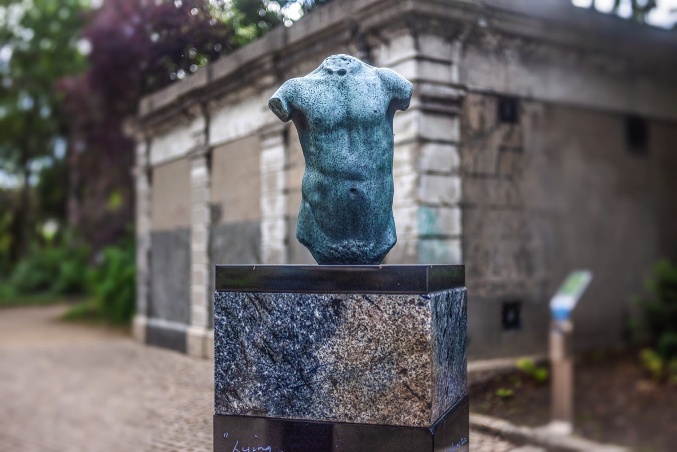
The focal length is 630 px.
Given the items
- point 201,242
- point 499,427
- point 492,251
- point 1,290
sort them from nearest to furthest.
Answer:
point 499,427 → point 492,251 → point 201,242 → point 1,290

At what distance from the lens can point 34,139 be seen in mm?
23766

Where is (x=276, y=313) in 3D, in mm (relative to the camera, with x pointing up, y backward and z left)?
(-424, -3066, 303)

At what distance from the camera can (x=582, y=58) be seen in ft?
23.0

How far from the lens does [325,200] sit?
3.40 meters

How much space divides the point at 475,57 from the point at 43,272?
1986cm

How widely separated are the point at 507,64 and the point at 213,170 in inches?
173

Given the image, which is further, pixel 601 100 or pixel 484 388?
pixel 601 100

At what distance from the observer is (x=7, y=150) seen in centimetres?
2408

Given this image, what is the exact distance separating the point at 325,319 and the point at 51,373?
708cm

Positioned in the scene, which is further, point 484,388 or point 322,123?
point 484,388

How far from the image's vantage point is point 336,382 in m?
2.96

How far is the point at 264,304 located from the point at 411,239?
9.36ft

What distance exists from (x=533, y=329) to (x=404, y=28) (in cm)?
333

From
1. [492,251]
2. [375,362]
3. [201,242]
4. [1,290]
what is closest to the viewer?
[375,362]

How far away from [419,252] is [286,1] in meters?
2.69

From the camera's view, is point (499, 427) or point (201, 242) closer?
point (499, 427)

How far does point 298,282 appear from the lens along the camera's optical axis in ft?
10.0

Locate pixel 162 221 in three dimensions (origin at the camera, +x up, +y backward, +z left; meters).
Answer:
(0.07, -10.45, 2.92)

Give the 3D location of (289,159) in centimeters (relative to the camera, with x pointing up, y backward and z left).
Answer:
(77, -737, 58)

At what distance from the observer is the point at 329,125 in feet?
11.0

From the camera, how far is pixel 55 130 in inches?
933

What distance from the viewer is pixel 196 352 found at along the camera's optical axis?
841 cm
